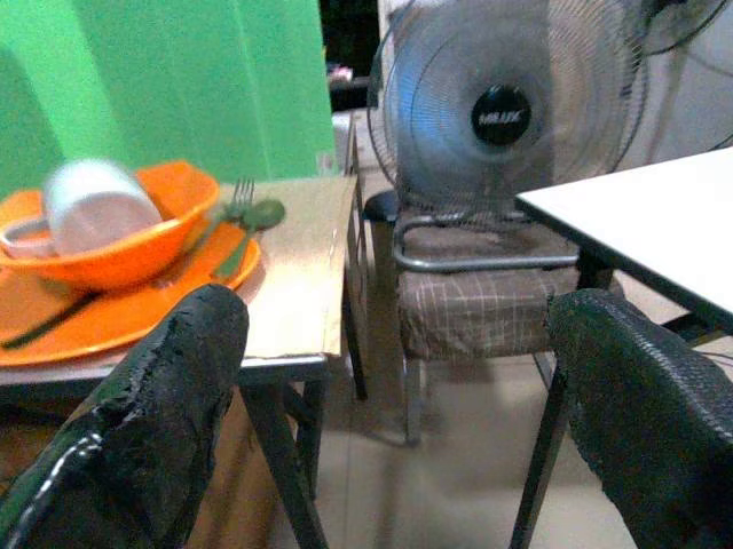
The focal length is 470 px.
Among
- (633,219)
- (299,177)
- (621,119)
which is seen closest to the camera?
(633,219)

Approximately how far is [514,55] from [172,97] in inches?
19.90

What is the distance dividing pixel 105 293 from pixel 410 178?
60.4 cm

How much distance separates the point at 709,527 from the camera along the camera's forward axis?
0.195 ft

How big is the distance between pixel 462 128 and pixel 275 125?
1.164 ft

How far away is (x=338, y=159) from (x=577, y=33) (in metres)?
0.44

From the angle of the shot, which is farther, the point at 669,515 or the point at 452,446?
the point at 452,446

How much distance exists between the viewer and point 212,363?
81mm

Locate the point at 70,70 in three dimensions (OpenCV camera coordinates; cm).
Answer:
(-32.7, -22.0, 51.1)

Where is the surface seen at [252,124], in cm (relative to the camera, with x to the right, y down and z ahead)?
(-13.1, -16.7, 53.3)

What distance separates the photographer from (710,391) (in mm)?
62

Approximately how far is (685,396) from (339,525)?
0.89 metres

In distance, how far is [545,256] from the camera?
0.81 meters

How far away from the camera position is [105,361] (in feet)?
0.92

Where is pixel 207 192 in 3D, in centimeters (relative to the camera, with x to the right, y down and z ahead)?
(-13.7, -6.6, 39.9)

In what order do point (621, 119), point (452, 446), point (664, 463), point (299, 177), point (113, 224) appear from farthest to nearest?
point (452, 446), point (621, 119), point (299, 177), point (113, 224), point (664, 463)

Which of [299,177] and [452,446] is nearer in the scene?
[299,177]

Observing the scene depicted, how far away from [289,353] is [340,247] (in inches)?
5.50

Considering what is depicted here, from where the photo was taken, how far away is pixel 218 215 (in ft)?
1.53

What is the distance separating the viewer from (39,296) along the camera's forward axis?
360 mm

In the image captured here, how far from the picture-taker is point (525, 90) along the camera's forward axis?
0.73m

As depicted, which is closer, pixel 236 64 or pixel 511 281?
pixel 236 64

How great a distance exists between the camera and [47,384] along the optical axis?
0.27 m
